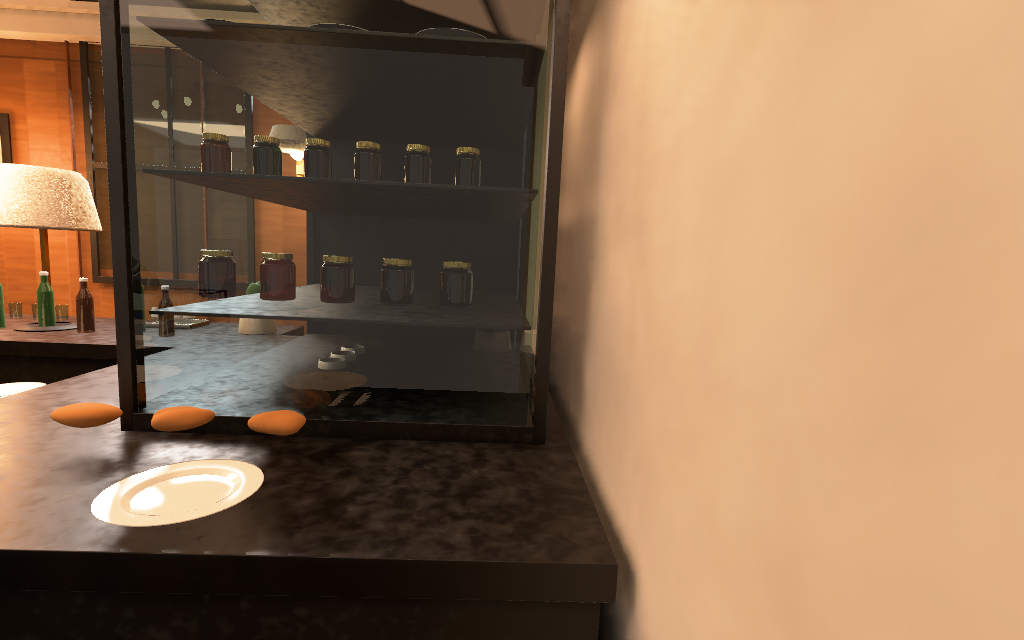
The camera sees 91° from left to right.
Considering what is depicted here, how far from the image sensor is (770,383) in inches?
18.13

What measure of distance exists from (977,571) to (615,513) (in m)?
0.763

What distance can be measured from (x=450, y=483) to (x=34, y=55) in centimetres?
452.5

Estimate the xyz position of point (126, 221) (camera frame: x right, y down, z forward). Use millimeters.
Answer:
(-949, -243, 1242)

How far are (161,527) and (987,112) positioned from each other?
115.2 cm

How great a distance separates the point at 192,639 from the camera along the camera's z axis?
2.770 feet

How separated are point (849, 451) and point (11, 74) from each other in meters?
5.175

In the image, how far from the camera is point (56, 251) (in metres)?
3.653

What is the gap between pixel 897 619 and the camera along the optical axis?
310mm

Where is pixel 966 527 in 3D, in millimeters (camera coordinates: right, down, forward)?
(241, 110, 268)

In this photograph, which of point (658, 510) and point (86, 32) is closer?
point (658, 510)

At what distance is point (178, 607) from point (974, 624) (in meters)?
1.030

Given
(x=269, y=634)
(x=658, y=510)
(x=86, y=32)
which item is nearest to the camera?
(x=658, y=510)

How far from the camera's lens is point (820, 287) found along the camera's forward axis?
396 millimetres

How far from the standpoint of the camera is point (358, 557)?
81.7 cm

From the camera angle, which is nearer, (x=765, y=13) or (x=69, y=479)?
(x=765, y=13)

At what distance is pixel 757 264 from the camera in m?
0.492

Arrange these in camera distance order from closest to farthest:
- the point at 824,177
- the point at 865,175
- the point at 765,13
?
the point at 865,175 < the point at 824,177 < the point at 765,13

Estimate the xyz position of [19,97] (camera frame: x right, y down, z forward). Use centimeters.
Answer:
(-343.1, -155.0, 351.4)

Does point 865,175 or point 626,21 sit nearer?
point 865,175

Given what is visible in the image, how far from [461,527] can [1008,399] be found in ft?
2.706

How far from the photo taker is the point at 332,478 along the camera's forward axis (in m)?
1.091

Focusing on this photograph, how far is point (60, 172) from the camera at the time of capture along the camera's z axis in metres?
2.522
